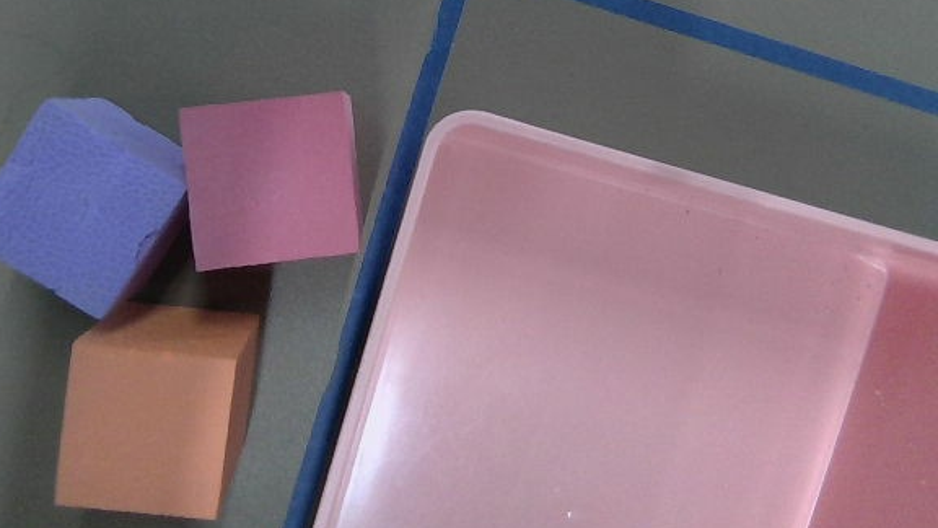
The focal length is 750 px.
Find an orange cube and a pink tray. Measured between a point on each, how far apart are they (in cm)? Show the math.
Orange cube: at (162, 377), depth ≈ 27.5 cm
Pink tray: at (629, 352), depth ≈ 34.8 cm
Difference in the image plane ≈ 19.2 cm
Depth difference = 34.8 - 27.5 = 7.3 cm
Total distance = √(difference in the image plane² + depth difference²) = √(19.2² + 7.3²) = 20.5 cm
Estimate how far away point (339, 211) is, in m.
0.274
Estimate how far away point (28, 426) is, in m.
0.336
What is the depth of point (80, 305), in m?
0.273
